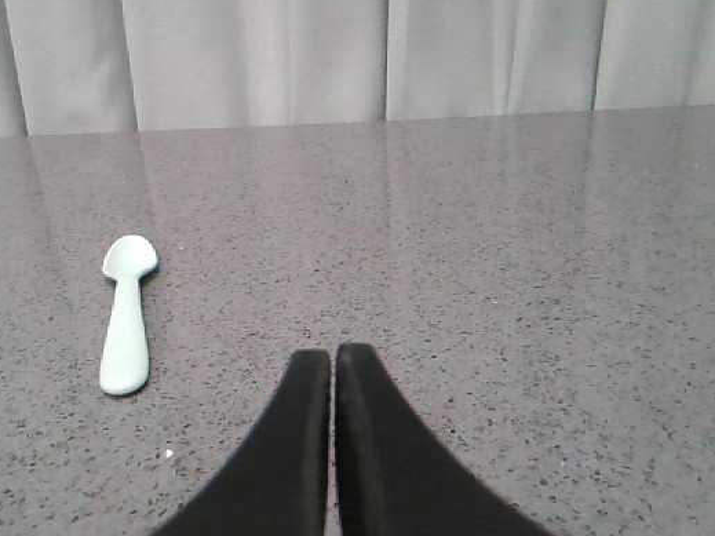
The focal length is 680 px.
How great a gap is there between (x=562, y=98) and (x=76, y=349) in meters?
0.592

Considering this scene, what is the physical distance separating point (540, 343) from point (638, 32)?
51.1 cm

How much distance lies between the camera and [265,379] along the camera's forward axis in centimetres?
32.2

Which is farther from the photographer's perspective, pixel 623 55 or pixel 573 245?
pixel 623 55

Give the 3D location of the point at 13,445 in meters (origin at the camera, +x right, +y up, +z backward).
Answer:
(-0.142, -0.073, -0.285)

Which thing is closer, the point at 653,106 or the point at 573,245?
the point at 573,245

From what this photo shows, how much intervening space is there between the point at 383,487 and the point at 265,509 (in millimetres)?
13

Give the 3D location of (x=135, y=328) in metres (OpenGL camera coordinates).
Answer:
(-0.113, -0.031, -0.348)

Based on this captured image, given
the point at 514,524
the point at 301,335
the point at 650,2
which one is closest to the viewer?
the point at 514,524

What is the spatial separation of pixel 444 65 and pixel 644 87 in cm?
21.8

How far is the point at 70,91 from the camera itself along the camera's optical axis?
70.9cm

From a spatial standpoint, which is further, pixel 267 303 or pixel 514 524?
pixel 267 303

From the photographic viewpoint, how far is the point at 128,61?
70.4 cm

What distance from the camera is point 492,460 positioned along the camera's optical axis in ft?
0.898

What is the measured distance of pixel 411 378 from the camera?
0.321 meters

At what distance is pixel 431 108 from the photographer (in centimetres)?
74.5

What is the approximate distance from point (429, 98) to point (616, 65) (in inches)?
7.90

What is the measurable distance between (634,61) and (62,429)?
2.205ft

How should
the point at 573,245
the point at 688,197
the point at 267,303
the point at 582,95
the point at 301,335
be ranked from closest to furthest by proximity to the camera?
the point at 301,335
the point at 267,303
the point at 573,245
the point at 688,197
the point at 582,95

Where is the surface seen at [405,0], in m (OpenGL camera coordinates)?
(0.049, 0.272, -0.684)

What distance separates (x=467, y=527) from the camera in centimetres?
7.0

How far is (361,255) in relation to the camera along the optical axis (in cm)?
44.0

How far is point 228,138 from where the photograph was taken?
69.6 cm
